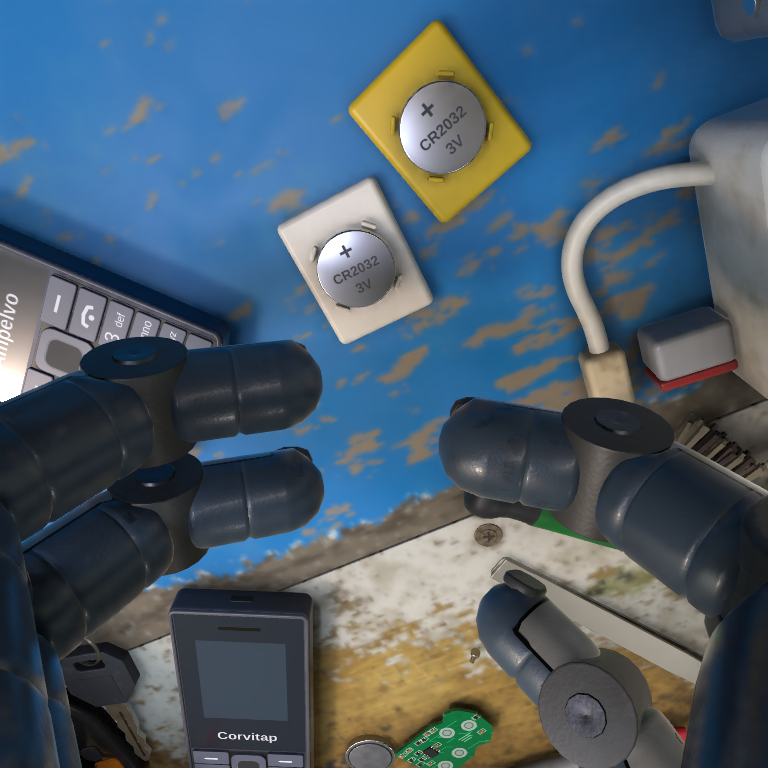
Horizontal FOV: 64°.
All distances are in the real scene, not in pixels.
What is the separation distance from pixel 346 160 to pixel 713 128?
3.29 inches

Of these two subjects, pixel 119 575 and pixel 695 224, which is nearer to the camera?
pixel 119 575

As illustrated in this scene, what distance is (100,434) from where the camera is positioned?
0.084 m

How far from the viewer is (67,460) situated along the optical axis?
8.0 cm

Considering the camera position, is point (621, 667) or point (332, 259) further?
point (332, 259)

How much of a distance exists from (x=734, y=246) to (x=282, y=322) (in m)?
0.112

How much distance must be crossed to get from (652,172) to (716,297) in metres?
0.040

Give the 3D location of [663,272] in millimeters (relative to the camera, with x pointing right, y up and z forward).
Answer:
(73, 29, 160)

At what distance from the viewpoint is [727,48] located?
0.138 m

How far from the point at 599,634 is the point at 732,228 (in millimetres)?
142

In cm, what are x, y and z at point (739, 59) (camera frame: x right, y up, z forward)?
(8.1, 7.4, 13.9)

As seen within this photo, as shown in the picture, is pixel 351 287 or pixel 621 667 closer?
pixel 621 667

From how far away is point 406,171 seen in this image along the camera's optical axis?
146 millimetres

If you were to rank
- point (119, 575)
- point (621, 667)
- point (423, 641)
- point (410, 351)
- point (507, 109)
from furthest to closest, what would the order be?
point (423, 641), point (410, 351), point (507, 109), point (621, 667), point (119, 575)

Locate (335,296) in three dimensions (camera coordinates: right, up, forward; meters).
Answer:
(-0.012, 0.022, 0.156)

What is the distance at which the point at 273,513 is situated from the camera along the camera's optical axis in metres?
0.109

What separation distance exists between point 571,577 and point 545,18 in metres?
0.163

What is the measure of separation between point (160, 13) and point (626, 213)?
119 millimetres

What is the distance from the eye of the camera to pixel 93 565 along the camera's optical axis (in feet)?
0.296

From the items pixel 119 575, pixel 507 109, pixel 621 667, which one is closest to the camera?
pixel 119 575

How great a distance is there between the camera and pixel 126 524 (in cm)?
9.7

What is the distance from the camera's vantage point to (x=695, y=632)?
0.213 metres

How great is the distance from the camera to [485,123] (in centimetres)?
13.8
